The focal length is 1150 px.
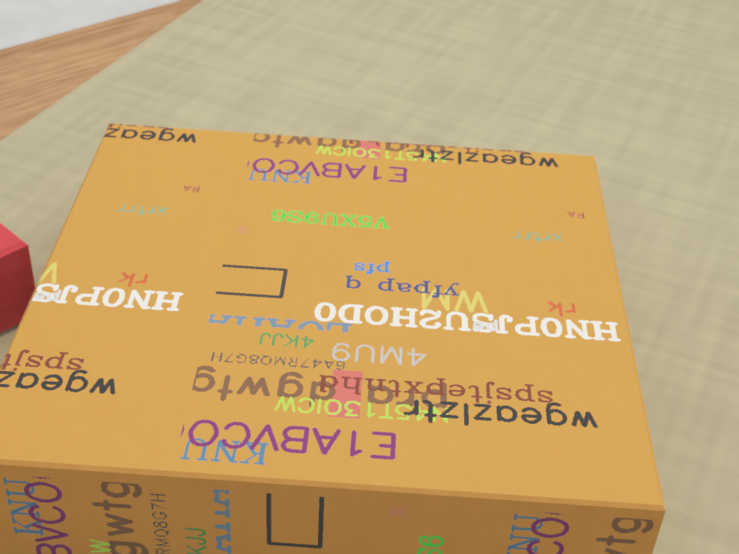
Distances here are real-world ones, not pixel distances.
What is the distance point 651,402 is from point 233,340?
11.4 cm

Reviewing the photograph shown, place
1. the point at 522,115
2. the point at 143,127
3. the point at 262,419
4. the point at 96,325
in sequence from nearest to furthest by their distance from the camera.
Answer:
1. the point at 262,419
2. the point at 96,325
3. the point at 143,127
4. the point at 522,115

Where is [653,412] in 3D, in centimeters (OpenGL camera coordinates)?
(7.4, -3.6, -30.2)

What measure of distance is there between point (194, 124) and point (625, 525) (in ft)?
0.752

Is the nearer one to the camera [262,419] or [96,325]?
[262,419]

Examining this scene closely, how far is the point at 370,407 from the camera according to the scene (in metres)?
0.253

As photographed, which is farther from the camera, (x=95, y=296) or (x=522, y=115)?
(x=522, y=115)

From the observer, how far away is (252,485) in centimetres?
23.6

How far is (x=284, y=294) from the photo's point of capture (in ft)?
0.926

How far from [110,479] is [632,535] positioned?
109mm

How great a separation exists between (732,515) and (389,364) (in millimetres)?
91

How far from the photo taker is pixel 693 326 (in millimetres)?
331

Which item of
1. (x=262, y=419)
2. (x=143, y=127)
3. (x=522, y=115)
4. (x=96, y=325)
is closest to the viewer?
(x=262, y=419)

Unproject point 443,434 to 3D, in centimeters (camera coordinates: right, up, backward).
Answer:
(1.6, -3.4, -24.7)

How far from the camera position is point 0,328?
0.312 metres

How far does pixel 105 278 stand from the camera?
283 millimetres

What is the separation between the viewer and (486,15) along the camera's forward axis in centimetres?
48.8

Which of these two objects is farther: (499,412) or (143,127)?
(143,127)

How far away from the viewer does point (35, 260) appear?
0.340 metres

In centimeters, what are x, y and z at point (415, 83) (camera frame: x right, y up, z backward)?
(1.7, 7.4, -43.8)

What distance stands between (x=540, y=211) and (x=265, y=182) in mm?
76

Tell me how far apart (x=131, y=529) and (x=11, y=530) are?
26 millimetres

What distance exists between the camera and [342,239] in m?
0.301
